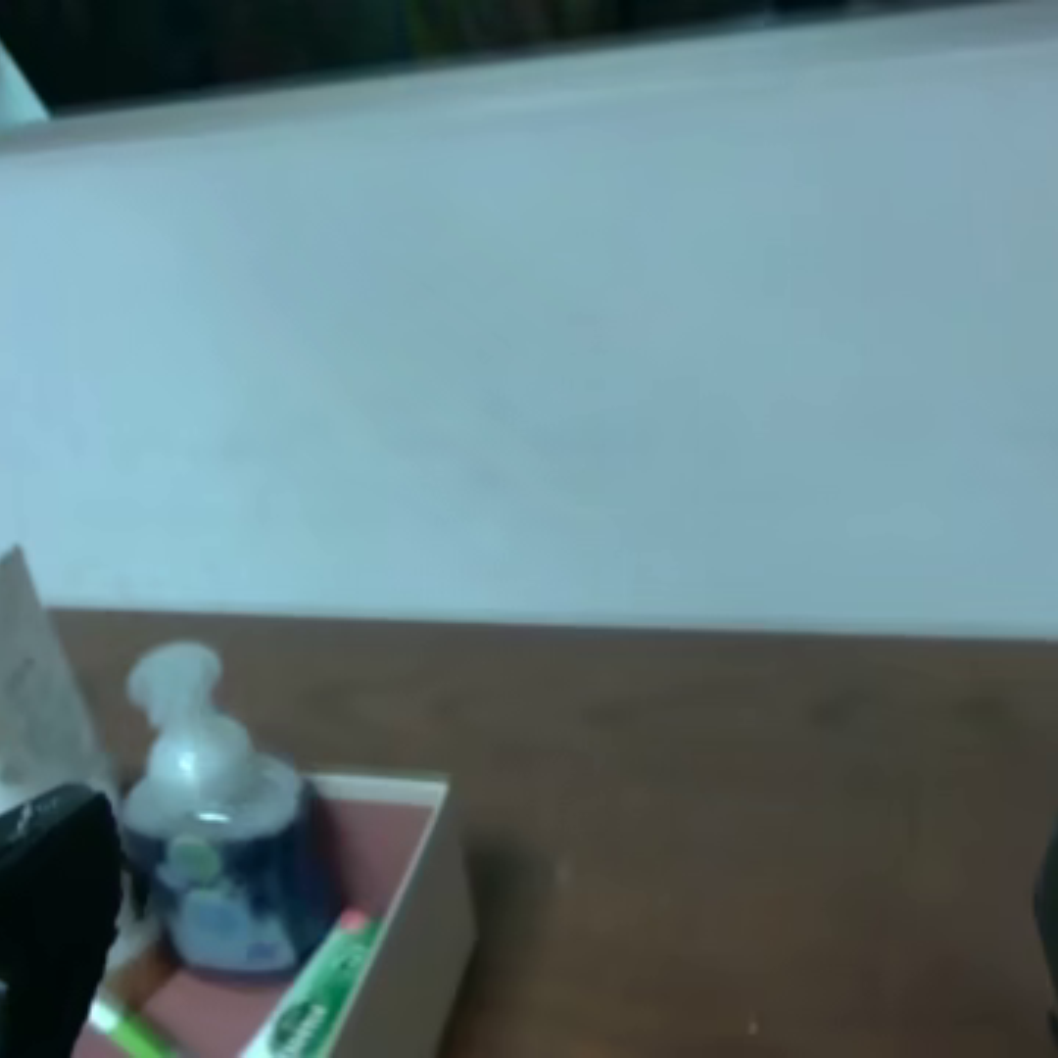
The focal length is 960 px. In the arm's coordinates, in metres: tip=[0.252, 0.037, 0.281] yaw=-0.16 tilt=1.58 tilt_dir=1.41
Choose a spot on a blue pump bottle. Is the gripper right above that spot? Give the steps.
Blue pump bottle: at (216, 839)
Where the gripper would land: below the image
Offset right in the image ≈ -0.172 m
Offset up in the image ≈ 0.226 m
Image right, in the arm's axes = (cos(yaw), sin(yaw)) = (cos(-0.16), sin(-0.16)) = (0.987, -0.159)
Image up, in the arm's axes = (-sin(yaw), cos(yaw)) = (0.159, 0.987)
Move = offset right × image right + offset up × image up = -0.172 × (0.987, -0.159) + 0.226 × (0.159, 0.987) = (-0.134, 0.250) m
Target = tip + move = (0.252, 0.037) + (-0.134, 0.250) = (0.118, 0.287) m
Length of the move = √((-0.134)² + 0.250²) = 0.284 m
Lined up (within 0.02 m)? 0.284 ≥ 0.02, so no
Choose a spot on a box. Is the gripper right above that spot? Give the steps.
Box: at (407, 918)
Where the gripper would land: below the image
Offset right in the image ≈ -0.093 m
Offset up in the image ≈ 0.195 m
Image right, in the arm's axes = (cos(yaw), sin(yaw)) = (cos(-0.16), sin(-0.16)) = (0.987, -0.159)
Image up, in the arm's axes = (-sin(yaw), cos(yaw)) = (0.159, 0.987)
Move = offset right × image right + offset up × image up = -0.093 × (0.987, -0.159) + 0.195 × (0.159, 0.987) = (-0.061, 0.207) m
Target = tip + move = (0.252, 0.037) + (-0.061, 0.207) = (0.191, 0.244) m
Length of the move = √((-0.061)² + 0.207²) = 0.216 m
Lined up (within 0.02 m)? 0.216 ≥ 0.02, so no
